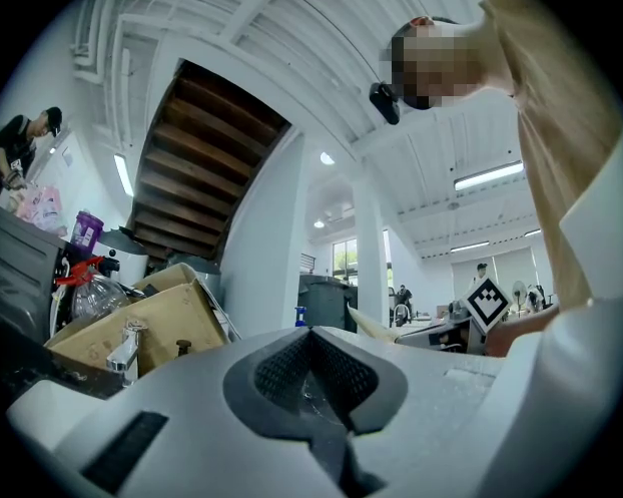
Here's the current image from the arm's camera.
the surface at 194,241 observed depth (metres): 1.9
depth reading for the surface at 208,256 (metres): 2.1
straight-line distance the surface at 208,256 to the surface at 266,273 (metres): 1.6
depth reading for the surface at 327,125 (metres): 1.2
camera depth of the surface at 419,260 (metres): 4.9
